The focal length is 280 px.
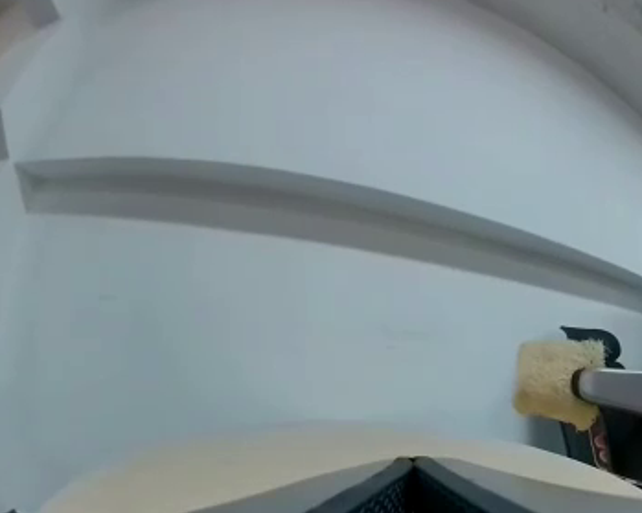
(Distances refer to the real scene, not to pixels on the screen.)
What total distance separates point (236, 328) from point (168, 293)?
24.1cm

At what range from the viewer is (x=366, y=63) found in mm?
980

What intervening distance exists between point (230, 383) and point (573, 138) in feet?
5.724

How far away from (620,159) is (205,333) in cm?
215.5

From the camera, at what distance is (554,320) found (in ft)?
2.721

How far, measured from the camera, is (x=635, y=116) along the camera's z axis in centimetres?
117.3

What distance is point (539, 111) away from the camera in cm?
99.6

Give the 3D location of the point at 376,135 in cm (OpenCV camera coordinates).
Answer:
(15.6, -39.2, 87.8)

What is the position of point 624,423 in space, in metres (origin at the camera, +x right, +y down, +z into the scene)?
(0.218, 0.119, 0.097)

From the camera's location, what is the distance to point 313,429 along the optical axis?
26.00 inches

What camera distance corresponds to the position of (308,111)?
897mm

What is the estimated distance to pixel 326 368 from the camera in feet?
2.568

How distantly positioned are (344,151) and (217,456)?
0.841 m

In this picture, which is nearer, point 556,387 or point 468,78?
point 556,387

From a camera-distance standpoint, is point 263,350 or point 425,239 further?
point 425,239

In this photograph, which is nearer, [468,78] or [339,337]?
[339,337]

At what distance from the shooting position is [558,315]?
2.740 feet

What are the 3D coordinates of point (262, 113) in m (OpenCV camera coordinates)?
(-0.198, -0.445, 0.892)

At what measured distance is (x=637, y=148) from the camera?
3.464 ft

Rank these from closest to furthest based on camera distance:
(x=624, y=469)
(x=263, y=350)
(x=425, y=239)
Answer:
(x=624, y=469) < (x=263, y=350) < (x=425, y=239)

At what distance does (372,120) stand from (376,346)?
0.728 m

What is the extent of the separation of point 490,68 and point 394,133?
705mm

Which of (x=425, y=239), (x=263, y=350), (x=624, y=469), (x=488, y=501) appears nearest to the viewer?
(x=488, y=501)
